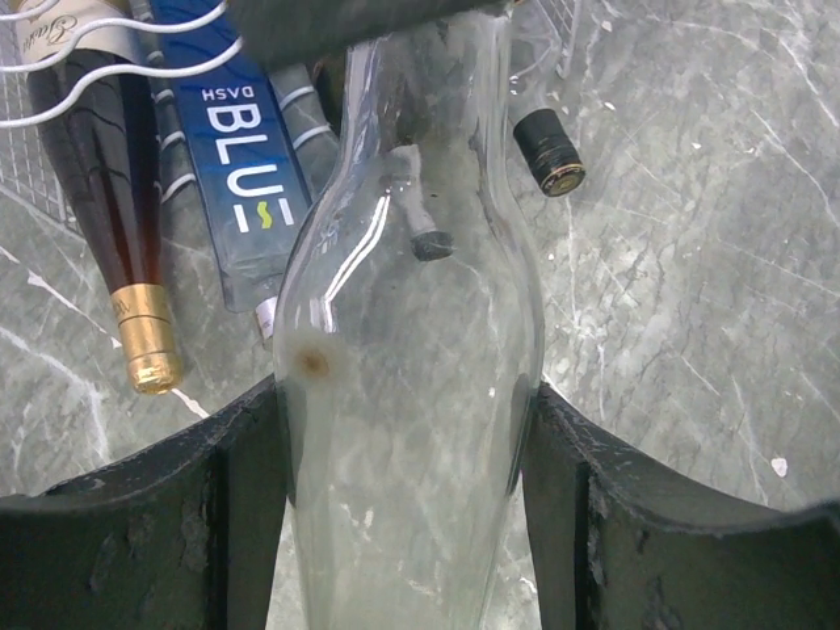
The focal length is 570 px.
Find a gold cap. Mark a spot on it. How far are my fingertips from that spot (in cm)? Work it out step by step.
Where the fingertips would meet: pixel (410, 385), depth: about 14.9 cm
Gold cap: pixel (139, 305), depth: about 33.0 cm
Forward = object depth - fingertip depth = 33.0 - 14.9 = 18.1 cm
Right of the fingertips: about -16.6 cm
Down from the fingertips: about -2.5 cm
Total distance = sqrt(forward^2 + right^2 + down^2) = sqrt(18.1^2 + (-16.6)^2 + (-2.5)^2) = 24.7 cm
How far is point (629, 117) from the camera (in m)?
0.40
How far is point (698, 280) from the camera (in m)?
0.36
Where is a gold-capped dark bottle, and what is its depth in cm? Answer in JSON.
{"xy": [101, 137], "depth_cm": 35.5}
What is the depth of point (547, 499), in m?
0.10
